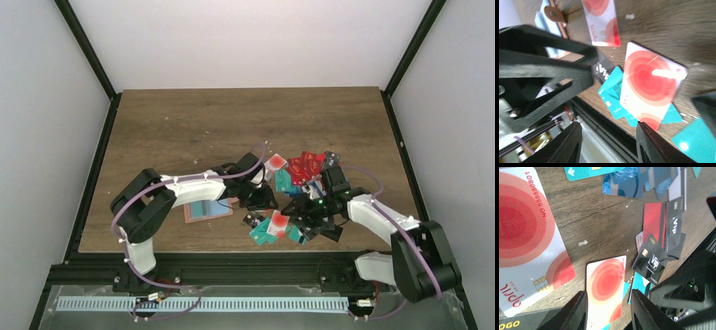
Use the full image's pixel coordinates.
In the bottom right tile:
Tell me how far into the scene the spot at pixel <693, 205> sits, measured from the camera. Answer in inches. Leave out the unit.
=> 10.0
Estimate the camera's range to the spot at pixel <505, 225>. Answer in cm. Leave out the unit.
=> 7.7
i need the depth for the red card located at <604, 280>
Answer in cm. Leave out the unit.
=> 14.3
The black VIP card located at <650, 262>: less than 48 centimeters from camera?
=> yes
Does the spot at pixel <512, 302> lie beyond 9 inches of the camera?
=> no
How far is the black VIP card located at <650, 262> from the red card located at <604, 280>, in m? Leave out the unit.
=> 0.086
